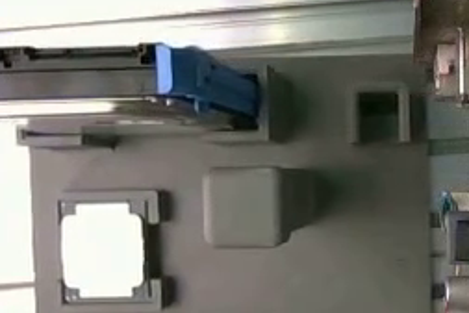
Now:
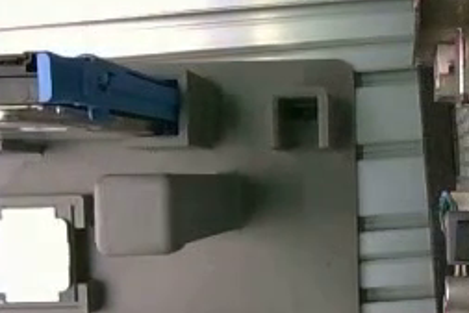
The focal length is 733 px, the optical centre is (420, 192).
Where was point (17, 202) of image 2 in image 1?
[91, 197]
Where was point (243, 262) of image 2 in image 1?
[315, 257]
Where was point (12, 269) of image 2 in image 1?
[85, 264]
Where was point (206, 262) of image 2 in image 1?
[278, 257]
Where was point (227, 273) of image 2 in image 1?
[299, 268]
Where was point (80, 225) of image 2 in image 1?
[154, 220]
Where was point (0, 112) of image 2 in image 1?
[113, 104]
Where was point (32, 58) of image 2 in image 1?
[148, 50]
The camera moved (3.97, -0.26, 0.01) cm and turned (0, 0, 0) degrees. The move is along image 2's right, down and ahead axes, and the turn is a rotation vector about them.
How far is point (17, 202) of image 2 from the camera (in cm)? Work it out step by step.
Match in image 1: (91, 197)
Lens distortion: small
With the camera's turn undone = (91, 197) rotated by (0, 0, 0) degrees = (91, 197)
Shift in x = 91 - 17 = 74 px
Pixels from centre = 91 - 420 = -329 px
Depth = (focal length * move right - pixels from centre * move ahead) / shift = (733 * 3.97 - (-329) * 0.01) / 74 = (2910.01 - (-3.29)) / 74 = 2913.3 / 74 = 39.4 cm
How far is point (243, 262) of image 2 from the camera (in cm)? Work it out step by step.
Match in image 1: (315, 257)
Lens distortion: small
With the camera's turn undone = (315, 257) rotated by (0, 0, 0) degrees = (315, 257)
Shift in x = 315 - 243 = 72 px
Pixels from centre = 315 - 420 = -105 px
Depth = (focal length * move right - pixels from centre * move ahead) / shift = (733 * 3.97 - (-105) * 0.01) / 72 = (2910.01 - (-1.05)) / 72 = 2911.06 / 72 = 40.4 cm
